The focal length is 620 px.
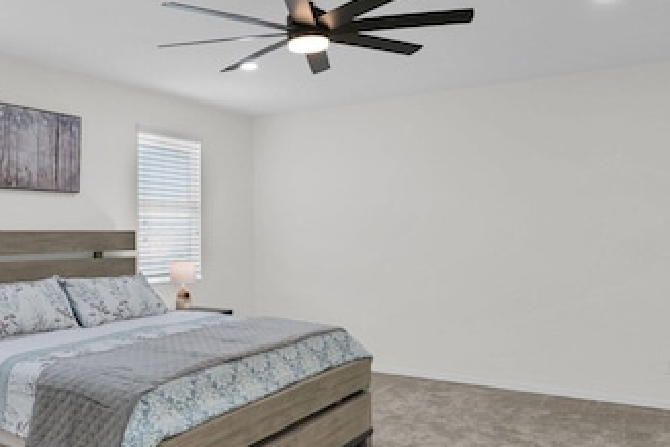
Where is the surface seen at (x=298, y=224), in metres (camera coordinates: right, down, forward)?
(-0.41, 0.01, 6.43)

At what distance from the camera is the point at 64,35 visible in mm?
3656

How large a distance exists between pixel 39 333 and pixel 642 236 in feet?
14.3

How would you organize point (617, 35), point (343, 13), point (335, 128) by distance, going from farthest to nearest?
point (335, 128)
point (617, 35)
point (343, 13)

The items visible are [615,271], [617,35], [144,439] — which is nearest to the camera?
[144,439]

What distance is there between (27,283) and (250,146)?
3409 millimetres

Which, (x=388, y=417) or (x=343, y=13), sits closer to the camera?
(x=343, y=13)

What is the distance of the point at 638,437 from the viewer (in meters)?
4.29

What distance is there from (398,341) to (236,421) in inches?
135

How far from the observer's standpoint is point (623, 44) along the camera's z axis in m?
4.52

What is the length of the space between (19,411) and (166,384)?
2.49ft

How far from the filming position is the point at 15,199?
405cm

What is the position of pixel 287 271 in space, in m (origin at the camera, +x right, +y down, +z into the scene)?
(-0.52, 0.50, 6.49)

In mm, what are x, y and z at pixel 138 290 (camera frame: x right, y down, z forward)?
(-1427, 483, 4311)

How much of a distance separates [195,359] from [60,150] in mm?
2421

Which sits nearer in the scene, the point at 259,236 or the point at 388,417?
the point at 388,417

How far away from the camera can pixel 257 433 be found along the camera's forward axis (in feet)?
9.14

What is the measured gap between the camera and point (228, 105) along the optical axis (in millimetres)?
5980

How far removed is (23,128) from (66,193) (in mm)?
598

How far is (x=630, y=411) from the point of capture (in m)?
4.92

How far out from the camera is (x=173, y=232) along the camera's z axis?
18.2 ft

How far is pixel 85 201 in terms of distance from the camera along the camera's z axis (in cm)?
460

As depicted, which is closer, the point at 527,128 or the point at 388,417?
the point at 388,417
